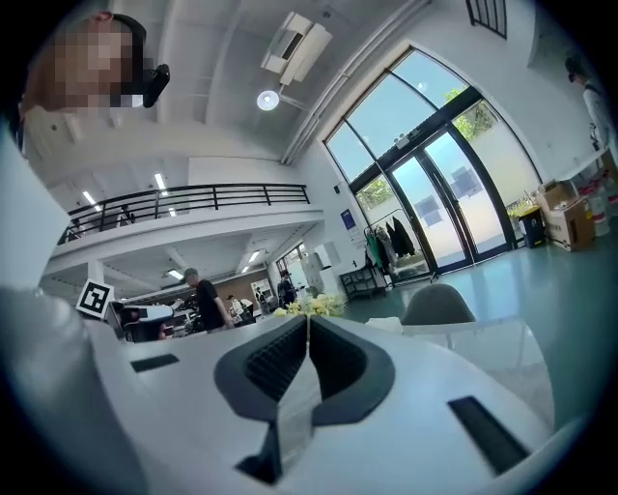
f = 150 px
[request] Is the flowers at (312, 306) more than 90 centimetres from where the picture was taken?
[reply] No.
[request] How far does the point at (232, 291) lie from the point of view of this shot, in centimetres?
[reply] Roughly 601.4 centimetres.
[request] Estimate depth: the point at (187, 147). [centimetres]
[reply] Roughly 291.4 centimetres.
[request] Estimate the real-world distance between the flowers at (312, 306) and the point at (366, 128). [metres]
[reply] Roughly 4.136 metres.
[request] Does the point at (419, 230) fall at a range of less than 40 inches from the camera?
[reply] No.
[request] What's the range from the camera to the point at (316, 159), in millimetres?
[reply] Roughly 3999 millimetres.
